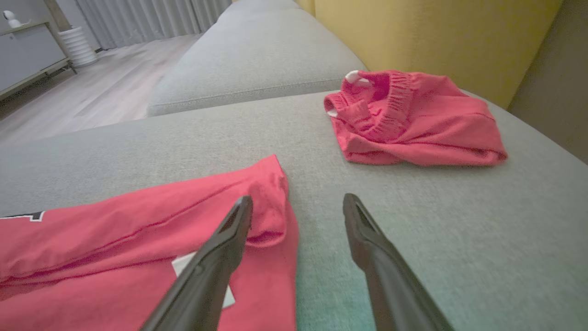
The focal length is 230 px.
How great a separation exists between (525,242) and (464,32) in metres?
0.425

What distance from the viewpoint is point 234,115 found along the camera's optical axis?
0.316 metres

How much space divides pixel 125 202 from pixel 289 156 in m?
0.141

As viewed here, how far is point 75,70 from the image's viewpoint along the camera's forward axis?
2.225 metres

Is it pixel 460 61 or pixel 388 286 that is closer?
pixel 388 286

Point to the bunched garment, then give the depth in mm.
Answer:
(413, 119), 207 mm

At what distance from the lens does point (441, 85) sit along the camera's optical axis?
0.720 feet

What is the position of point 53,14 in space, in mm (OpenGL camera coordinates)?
(-2504, 1757, -2143)

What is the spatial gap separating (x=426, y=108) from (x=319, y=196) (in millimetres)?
132

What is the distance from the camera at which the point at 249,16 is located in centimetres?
107.9

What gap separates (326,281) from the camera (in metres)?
0.142

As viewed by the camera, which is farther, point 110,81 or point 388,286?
point 110,81

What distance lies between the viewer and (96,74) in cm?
211.4

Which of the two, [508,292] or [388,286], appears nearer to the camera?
[388,286]

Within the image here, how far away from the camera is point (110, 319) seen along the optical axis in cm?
12.0

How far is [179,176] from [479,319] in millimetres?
249

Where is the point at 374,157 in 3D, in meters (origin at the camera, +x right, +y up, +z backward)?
(0.073, 0.024, -0.206)

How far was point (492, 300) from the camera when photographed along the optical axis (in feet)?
0.417
